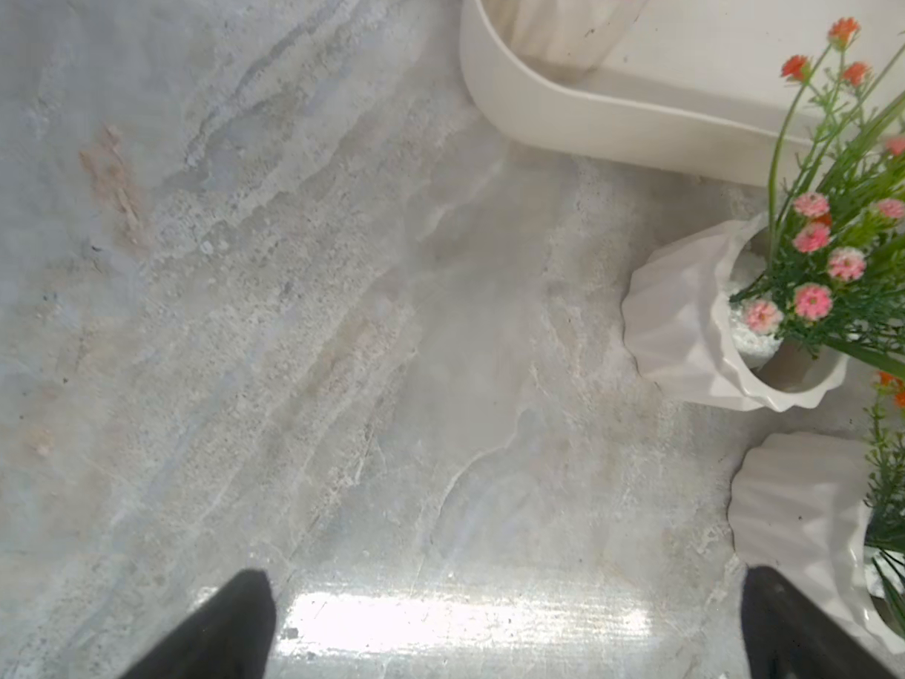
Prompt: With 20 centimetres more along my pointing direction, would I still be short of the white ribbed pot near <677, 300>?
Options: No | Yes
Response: No

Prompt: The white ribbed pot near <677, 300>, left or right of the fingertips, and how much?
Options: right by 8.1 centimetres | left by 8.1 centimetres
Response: right by 8.1 centimetres

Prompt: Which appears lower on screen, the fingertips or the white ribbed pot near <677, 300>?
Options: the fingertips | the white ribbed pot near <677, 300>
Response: the fingertips

